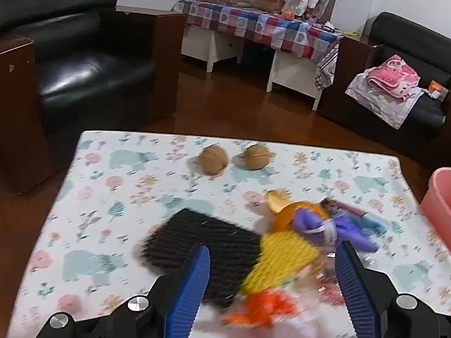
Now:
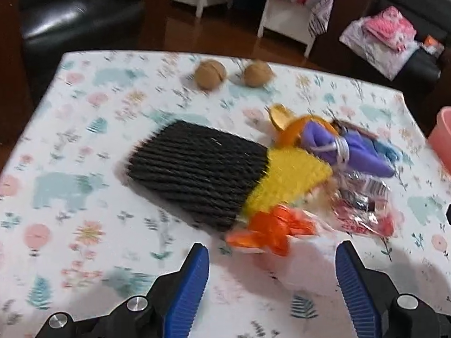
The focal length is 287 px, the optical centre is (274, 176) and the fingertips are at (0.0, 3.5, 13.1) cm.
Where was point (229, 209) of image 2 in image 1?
[228, 290]
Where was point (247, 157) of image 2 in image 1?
[245, 245]
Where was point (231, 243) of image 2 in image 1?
[227, 321]
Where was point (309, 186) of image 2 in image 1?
[298, 267]
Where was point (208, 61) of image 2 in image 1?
[212, 147]
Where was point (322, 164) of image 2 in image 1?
[310, 246]
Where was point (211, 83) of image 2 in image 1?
[215, 169]
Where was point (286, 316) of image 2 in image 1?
out of view
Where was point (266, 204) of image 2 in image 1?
[260, 285]
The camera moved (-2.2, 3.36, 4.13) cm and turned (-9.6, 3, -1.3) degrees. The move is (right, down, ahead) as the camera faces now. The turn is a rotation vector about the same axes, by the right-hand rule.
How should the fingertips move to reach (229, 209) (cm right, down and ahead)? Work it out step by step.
Same point in image 1: (228, 290)
Lens distortion: too large to triangulate
Depth by eye ≈ 19.9 cm
Right of the camera = (x - centre x) × depth / focal length = (229 - 274) × 19.9 / 287 = -3.1 cm
Down from the camera = (y - centre y) × depth / focal length = (209 - 176) × 19.9 / 287 = 2.3 cm
From the fingertips = (right, down, depth) - fingertips = (-3.1, 2.3, 19.9) - (0.0, 3.5, 13.1) = (-3.1, -1.2, 6.8) cm
Between the fingers? no
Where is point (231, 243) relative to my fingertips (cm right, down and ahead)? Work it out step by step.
Same point in image 1: (227, 321)
Lens distortion: too large to triangulate
Depth by eye ≈ 16.2 cm
Right of the camera = (x - centre x) × depth / focal length = (231 - 274) × 16.2 / 287 = -2.4 cm
Down from the camera = (y - centre y) × depth / focal length = (243 - 176) × 16.2 / 287 = 3.8 cm
From the fingertips = (right, down, depth) - fingertips = (-2.4, 3.8, 16.2) - (0.0, 3.5, 13.1) = (-2.4, 0.3, 3.1) cm
Between the fingers? no
